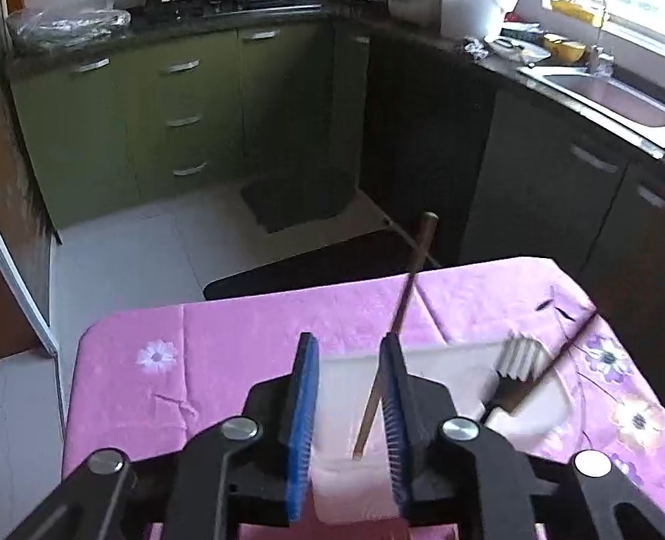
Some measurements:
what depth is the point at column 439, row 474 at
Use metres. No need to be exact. ~0.07 metres
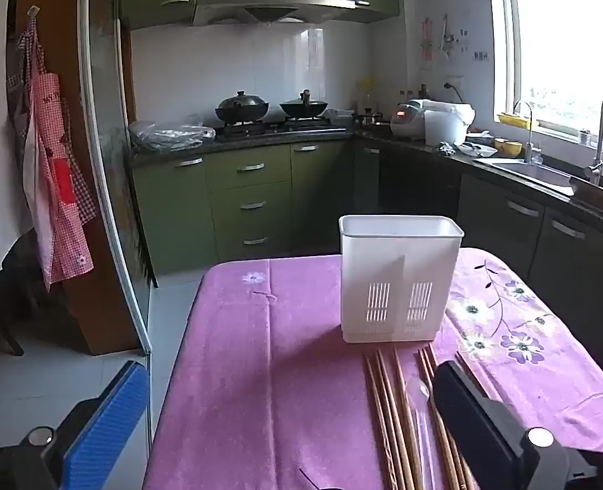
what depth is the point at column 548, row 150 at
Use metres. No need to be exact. ~1.28 metres
